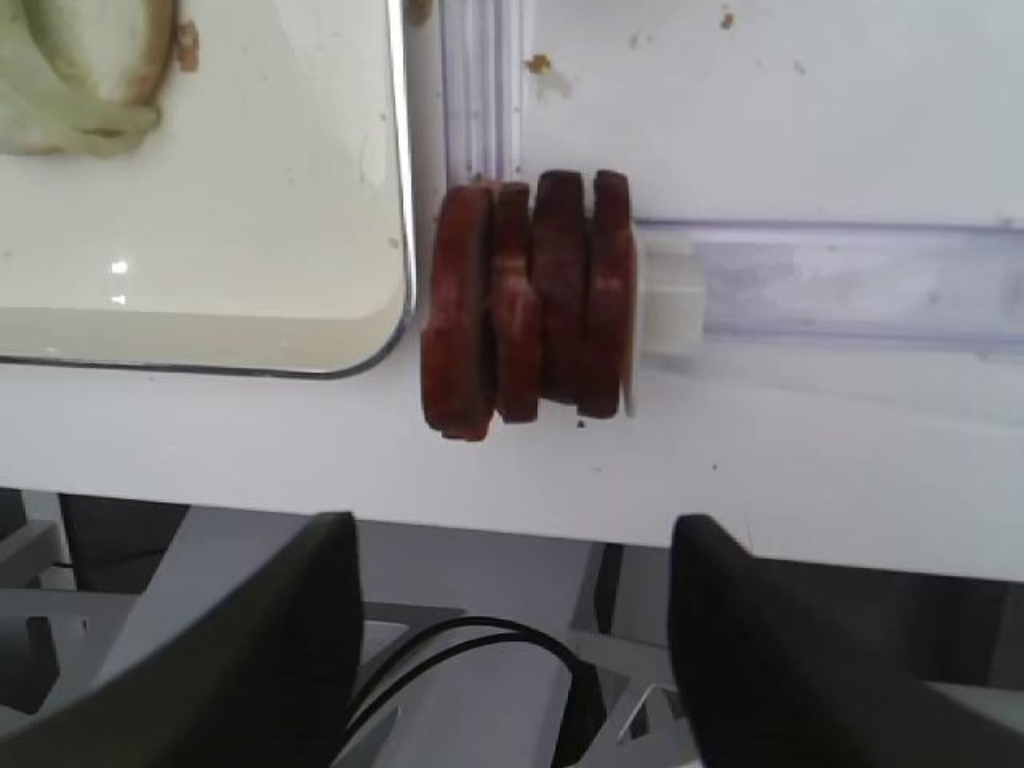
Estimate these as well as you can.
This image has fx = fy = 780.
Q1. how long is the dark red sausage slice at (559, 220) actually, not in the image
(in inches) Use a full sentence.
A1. The maximum extent of the dark red sausage slice at (559, 220) is roughly 2.1 inches.

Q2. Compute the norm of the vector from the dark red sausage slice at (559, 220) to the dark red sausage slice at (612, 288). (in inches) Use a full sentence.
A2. The dark red sausage slice at (612, 288) lies at a distance from the dark red sausage slice at (559, 220) of about 0.8 inches.

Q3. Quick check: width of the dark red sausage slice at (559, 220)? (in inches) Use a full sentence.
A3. From the image, the width of the dark red sausage slice at (559, 220) is estimated at 0.4 inches.

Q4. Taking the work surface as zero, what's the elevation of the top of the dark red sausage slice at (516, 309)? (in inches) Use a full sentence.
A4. Measured up from the work surface, the highest point of the dark red sausage slice at (516, 309) is at 2.4 inches.

